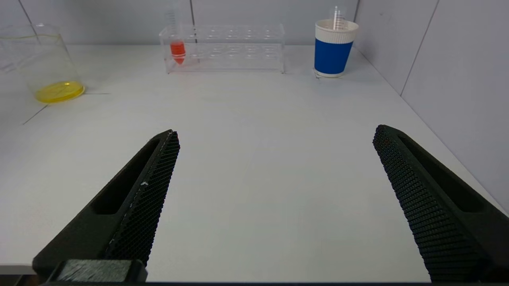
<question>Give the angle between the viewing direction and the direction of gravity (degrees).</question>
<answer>52 degrees</answer>
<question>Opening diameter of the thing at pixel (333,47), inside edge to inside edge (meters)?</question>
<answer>0.068 m</answer>
